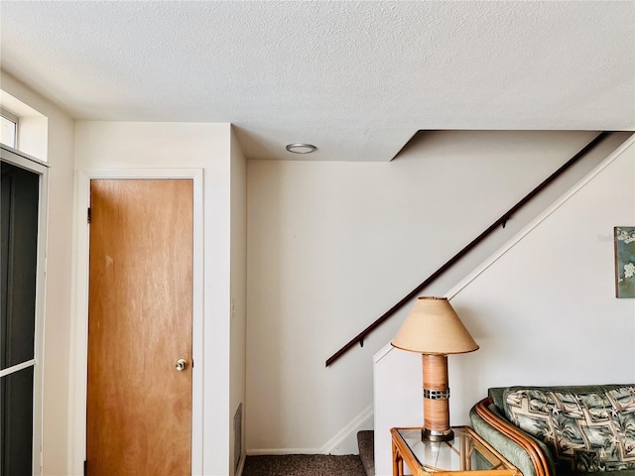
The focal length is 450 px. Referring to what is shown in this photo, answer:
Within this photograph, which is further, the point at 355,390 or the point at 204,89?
the point at 355,390

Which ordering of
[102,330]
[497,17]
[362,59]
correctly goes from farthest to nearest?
[102,330]
[362,59]
[497,17]

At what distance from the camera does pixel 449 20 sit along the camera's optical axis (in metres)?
1.55

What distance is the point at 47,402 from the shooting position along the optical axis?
2336 mm

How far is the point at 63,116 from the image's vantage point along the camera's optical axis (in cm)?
249

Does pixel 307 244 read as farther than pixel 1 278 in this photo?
Yes

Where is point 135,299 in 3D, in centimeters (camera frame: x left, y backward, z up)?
(106, -261, -36)

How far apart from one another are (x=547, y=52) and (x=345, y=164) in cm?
197

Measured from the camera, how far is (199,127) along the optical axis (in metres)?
2.68

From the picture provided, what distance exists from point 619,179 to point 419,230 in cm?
139

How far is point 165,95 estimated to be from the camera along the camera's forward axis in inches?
88.3

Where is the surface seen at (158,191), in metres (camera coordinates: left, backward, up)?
(0.94, -2.63, 0.27)

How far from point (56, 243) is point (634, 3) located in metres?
2.74

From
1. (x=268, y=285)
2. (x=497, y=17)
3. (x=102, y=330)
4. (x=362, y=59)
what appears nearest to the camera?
(x=497, y=17)

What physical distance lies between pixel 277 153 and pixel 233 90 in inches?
48.2

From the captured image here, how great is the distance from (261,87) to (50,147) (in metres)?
1.18

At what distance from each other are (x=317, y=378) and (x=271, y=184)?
5.22 ft

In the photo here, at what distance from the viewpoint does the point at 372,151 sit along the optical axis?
3309 mm

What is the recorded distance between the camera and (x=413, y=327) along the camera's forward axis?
2.51 m

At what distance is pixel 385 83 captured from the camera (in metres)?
2.09

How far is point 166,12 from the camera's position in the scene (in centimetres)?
150

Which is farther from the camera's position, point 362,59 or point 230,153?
point 230,153

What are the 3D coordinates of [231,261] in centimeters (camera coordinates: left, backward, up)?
(52, -271, -14)
